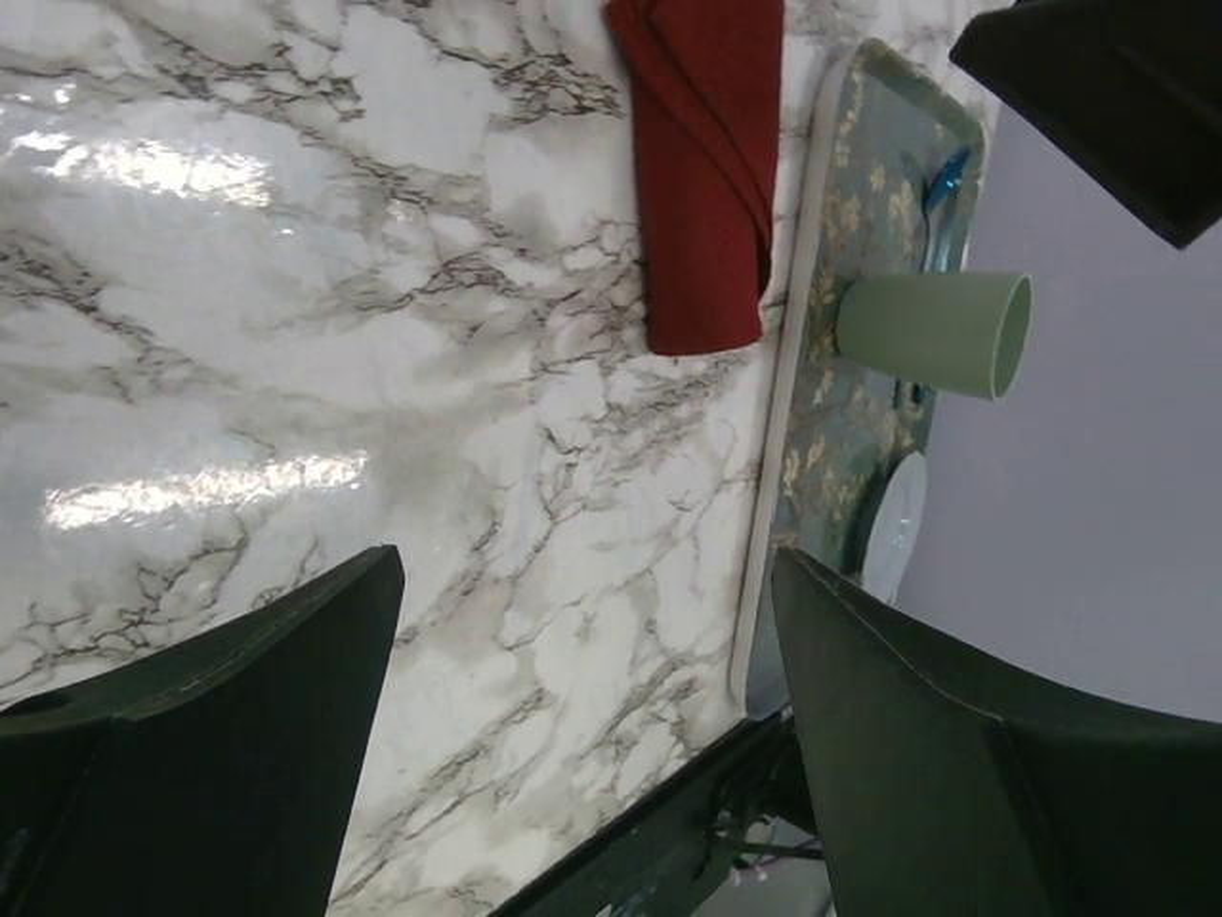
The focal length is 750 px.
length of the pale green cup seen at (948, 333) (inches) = 5
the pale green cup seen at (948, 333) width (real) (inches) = 3
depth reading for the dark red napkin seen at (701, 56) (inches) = 11
